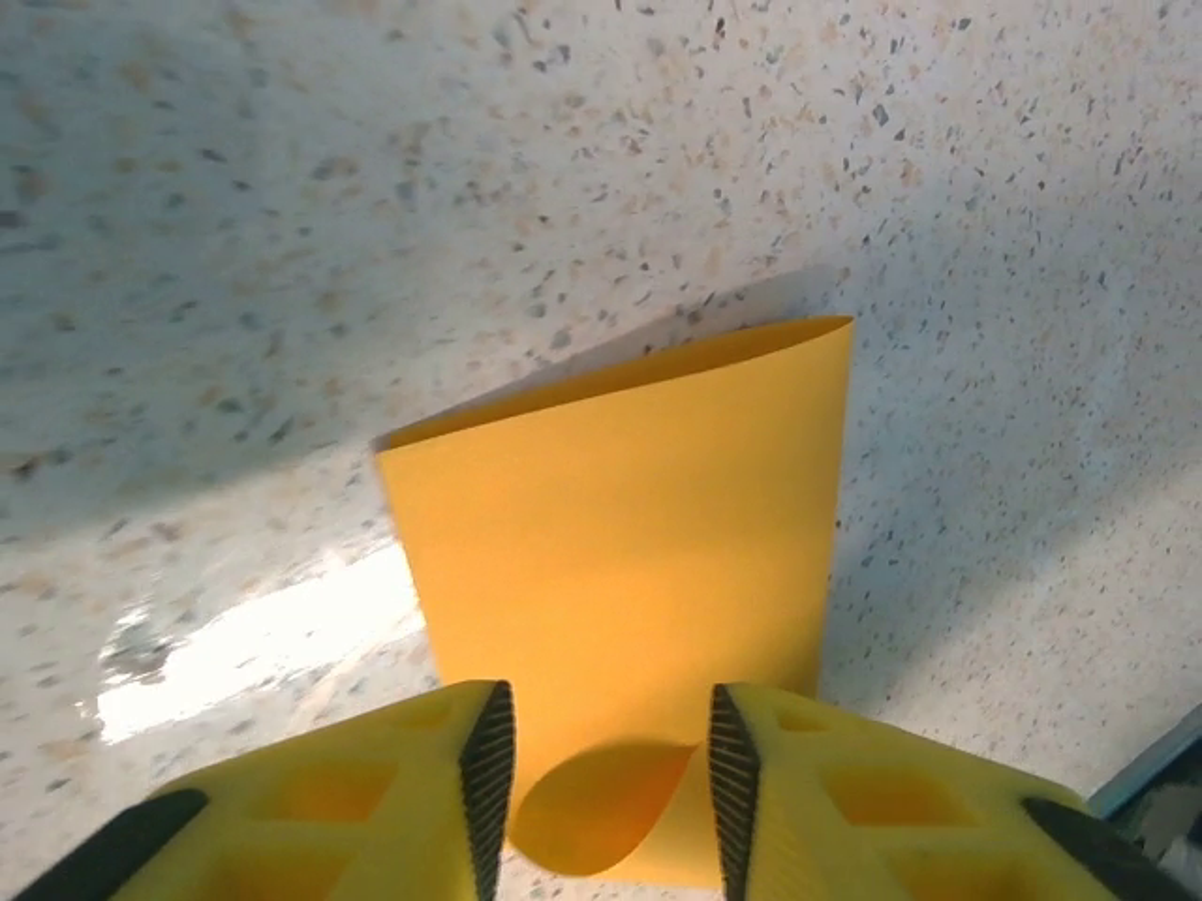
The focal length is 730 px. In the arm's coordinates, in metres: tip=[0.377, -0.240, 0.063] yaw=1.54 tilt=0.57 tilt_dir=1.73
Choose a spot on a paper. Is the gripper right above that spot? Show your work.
Paper: pixel (615, 530)
Where the gripper would land: (464, 552)
Error right in the picture: about 0.031 m
Error up in the picture: about -0.004 m
Picture right, in the arm's axes = (cos(yaw), sin(yaw)) = (cos(1.54), sin(1.54)) = (0.031, 1.000)
Picture up, in the arm's axes = (-sin(yaw), cos(yaw)) = (-1.000, 0.031)
Move = error right * picture right + error up * picture up = 0.031 * (0.031, 1.000) + (-0.004) * (-1.000, 0.031) = (0.005, 0.031) m
New position = tip + move = (0.377, -0.240) + (0.005, 0.031) = (0.382, -0.209) m
Distance to move = sqrt(0.005^2 + 0.031^2) = 0.031 m
Lined up (within 0.02 m)? 0.031 >= 0.02, so no
